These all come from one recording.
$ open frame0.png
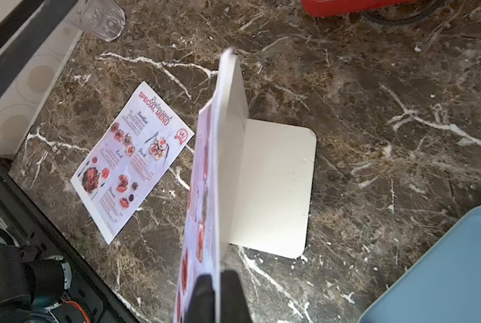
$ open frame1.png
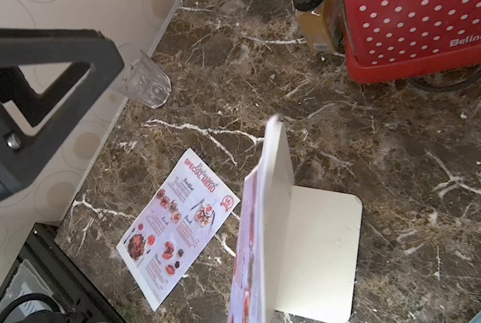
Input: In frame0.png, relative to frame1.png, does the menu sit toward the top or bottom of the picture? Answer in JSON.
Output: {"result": "top"}
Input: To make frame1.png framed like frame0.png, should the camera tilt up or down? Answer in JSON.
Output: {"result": "down"}
